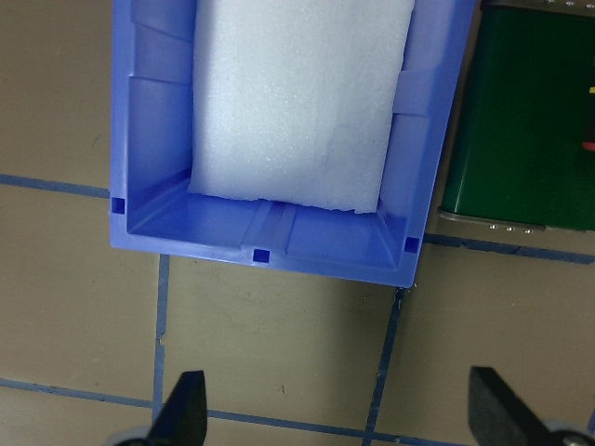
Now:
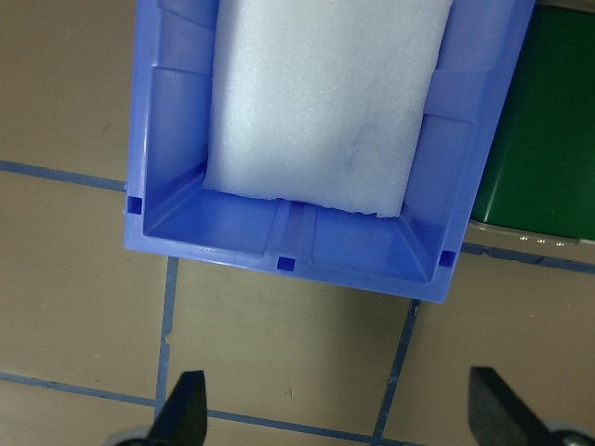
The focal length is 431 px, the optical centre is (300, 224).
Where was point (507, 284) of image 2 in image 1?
[486, 275]
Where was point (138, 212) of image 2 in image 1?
[122, 212]
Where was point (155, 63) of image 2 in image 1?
[132, 73]
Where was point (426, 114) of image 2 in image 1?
[395, 113]
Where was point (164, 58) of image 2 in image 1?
[140, 68]
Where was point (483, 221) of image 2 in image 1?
[454, 212]
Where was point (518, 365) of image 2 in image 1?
[503, 355]
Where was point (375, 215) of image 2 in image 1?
[353, 211]
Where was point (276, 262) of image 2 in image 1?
[252, 254]
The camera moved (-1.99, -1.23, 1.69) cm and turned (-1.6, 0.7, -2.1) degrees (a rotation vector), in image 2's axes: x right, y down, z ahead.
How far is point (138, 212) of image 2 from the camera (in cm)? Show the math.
Match in image 1: (122, 212)
Lens distortion: small
Corrected for the turn = (122, 212) rotated by (1.6, -0.7, 2.1) degrees = (116, 193)
Disparity in x = 116 - 138 = -22 px
Pixels from centre = 116 - 300 = -184 px
Depth = (focal length * move right - pixels from centre * move ahead) / disparity = (431 * (-1.99) - (-184) * 1.69) / (-22) = (-857.69 - (-310.96)) / (-22) = -546.73 / (-22) = 24.9 cm
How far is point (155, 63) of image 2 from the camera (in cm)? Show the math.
Match in image 1: (132, 73)
Lens distortion: small
Corrected for the turn = (132, 73) rotated by (1.6, -0.7, 2.1) degrees = (130, 52)
Disparity in x = 130 - 155 = -25 px
Pixels from centre = 130 - 300 = -170 px
Depth = (focal length * move right - pixels from centre * move ahead) / disparity = (431 * (-1.99) - (-170) * 1.69) / (-25) = (-857.69 - (-287.3)) / (-25) = -570.39 / (-25) = 22.8 cm
